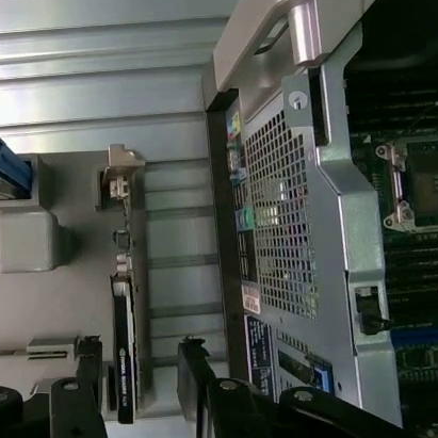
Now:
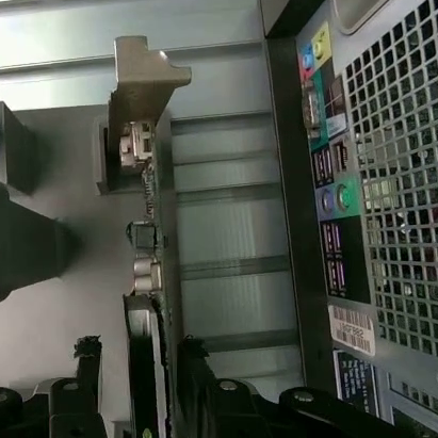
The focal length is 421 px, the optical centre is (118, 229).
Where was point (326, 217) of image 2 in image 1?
[240, 229]
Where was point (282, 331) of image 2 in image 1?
[213, 303]
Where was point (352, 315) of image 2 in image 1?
[251, 291]
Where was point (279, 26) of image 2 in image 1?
[214, 105]
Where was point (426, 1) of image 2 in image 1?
[270, 121]
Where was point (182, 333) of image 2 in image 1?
[148, 303]
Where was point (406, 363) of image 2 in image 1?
[270, 315]
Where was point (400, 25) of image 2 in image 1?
[263, 127]
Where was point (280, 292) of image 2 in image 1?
[213, 278]
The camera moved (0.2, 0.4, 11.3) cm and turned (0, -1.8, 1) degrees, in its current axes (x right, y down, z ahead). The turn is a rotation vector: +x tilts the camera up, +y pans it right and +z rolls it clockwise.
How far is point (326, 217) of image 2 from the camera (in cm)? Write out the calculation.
In image 1: (240, 229)
Lens distortion: small
Corrected for the turn = (240, 229) rotated by (0, 1.8, -1) degrees = (254, 227)
Parallax in x = 254 - 326 = -72 px
Pixels from centre = 254 - 118 = 136 px
Depth = (focal length · move right - pixels from centre · move ahead) / parallax = (421 · 0.2 - 136 · 11.3) / (-72) = (84.2 - 1536.8) / (-72) = -1452.6 / (-72) = 20.2 cm
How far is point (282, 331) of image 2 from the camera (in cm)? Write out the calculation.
In image 1: (213, 303)
Lens distortion: small
Corrected for the turn = (213, 303) rotated by (0, 1.8, -1) degrees = (228, 302)
Parallax in x = 228 - 282 = -54 px
Pixels from centre = 228 - 118 = 110 px
Depth = (focal length · move right - pixels from centre · move ahead) / parallax = (421 · 0.2 - 110 · 11.3) / (-54) = (84.2 - 1243) / (-54) = -1158.8 / (-54) = 21.5 cm
